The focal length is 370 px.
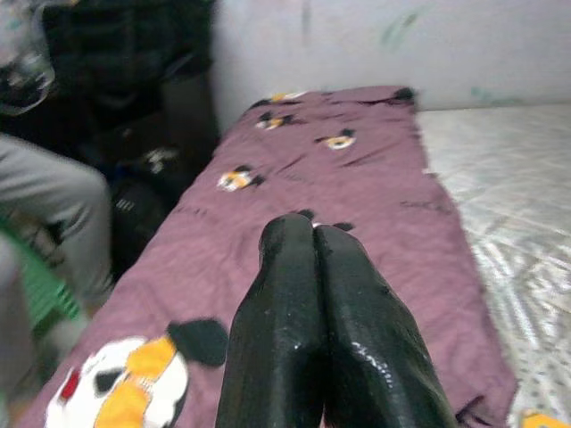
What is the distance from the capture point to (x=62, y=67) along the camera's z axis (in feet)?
3.578

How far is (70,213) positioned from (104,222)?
90mm

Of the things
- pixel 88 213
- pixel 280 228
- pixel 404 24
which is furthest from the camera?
pixel 404 24

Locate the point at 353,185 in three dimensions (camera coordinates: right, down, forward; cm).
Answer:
(15.4, -6.6, 85.3)

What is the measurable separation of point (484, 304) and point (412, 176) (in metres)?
0.406

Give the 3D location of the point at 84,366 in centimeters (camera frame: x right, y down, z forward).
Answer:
(-29.1, 21.7, 51.0)

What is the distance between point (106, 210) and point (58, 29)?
55.7 cm

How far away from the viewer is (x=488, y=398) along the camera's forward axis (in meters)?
0.396

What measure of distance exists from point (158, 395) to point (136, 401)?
26 millimetres

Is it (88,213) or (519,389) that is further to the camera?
(88,213)

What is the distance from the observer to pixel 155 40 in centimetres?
102.0

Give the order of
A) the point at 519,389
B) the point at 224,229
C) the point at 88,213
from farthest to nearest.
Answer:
the point at 88,213 → the point at 224,229 → the point at 519,389

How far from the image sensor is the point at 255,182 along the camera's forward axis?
3.068 ft

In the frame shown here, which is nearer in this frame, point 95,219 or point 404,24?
point 95,219

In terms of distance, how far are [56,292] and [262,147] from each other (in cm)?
78.5

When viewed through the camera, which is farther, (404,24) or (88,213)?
(404,24)

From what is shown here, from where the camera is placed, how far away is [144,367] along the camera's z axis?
1.605 ft

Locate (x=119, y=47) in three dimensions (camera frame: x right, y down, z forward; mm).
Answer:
(-487, -477, 1026)

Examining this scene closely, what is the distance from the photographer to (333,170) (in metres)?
0.932

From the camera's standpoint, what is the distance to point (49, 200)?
0.921 m

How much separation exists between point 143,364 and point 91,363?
8.2 cm

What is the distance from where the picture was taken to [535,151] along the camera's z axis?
95.8 cm

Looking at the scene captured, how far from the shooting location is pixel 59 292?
1.124 m
